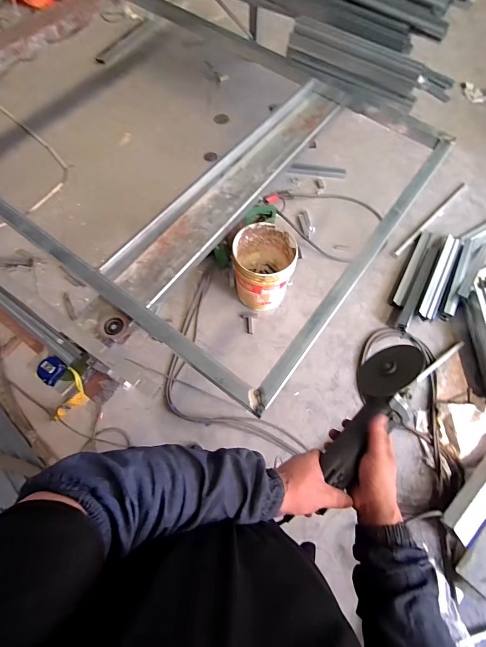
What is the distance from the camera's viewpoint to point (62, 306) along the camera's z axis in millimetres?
1785

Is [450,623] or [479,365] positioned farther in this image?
[479,365]

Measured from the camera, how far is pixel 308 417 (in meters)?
1.540

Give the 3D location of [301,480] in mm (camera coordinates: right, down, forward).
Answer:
(86, 228, 433)

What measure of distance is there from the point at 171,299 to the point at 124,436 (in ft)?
2.517

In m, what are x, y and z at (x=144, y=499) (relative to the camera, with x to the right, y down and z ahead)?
(-0.099, 0.178, 0.305)

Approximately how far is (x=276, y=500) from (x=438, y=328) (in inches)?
68.96

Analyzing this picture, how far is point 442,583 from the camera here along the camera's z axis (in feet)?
4.144

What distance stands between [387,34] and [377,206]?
2.970 feet

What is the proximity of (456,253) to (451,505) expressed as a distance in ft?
4.768

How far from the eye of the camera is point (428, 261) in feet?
6.292

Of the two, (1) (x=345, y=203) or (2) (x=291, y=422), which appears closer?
(2) (x=291, y=422)

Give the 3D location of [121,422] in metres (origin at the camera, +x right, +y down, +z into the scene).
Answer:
(-0.584, 0.479, 1.473)

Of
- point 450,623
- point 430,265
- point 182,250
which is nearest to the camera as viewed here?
point 182,250

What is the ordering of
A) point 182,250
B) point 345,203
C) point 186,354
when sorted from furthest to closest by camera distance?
point 345,203 → point 182,250 → point 186,354

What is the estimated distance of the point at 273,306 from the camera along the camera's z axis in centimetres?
176.5

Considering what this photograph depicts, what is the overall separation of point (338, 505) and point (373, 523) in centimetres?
5.1

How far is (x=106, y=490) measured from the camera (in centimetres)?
28.7

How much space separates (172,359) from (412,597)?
1384 mm

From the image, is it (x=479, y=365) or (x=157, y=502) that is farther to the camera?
(x=479, y=365)

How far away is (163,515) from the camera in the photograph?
0.311 m

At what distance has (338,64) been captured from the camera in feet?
5.157

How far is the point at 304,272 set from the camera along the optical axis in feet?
6.439
